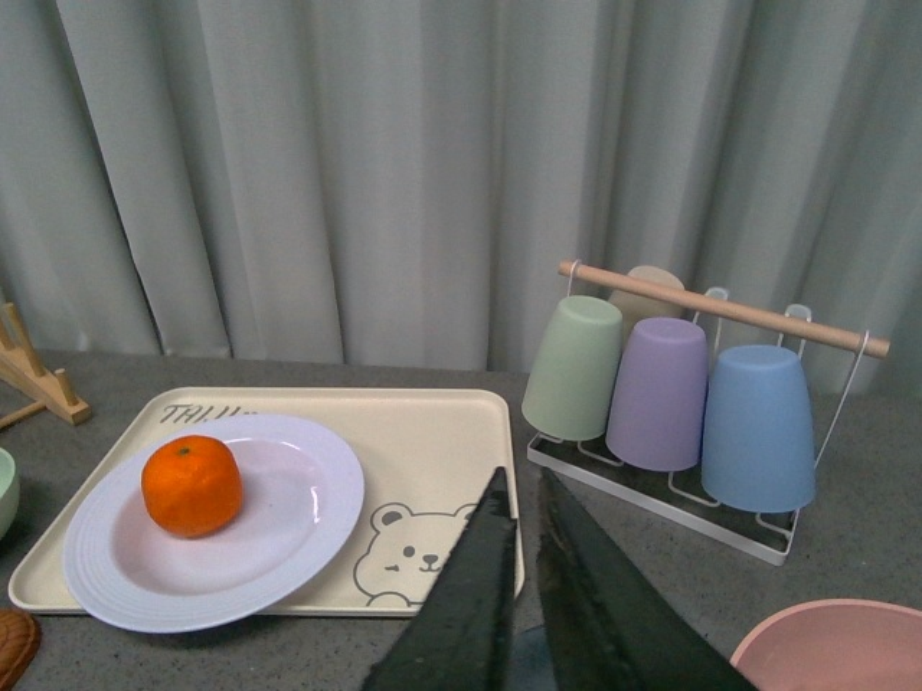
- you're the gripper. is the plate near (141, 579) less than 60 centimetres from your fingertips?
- Yes.
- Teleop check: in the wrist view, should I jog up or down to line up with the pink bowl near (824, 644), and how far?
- Down: 22.1 centimetres.
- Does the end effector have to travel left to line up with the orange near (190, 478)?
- Yes.
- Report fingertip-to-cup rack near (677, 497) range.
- 43.8 centimetres.
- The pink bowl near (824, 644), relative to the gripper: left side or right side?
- Right.
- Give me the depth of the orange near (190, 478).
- 42.4 centimetres.
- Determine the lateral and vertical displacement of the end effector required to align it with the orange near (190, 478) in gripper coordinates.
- Left: 21.0 centimetres, down: 22.4 centimetres.
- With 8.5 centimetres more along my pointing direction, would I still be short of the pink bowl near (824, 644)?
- Yes.
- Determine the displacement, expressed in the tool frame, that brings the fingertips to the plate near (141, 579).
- Left: 23.3 centimetres, down: 26.8 centimetres, forward: 18.8 centimetres.
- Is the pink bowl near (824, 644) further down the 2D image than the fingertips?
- Yes.
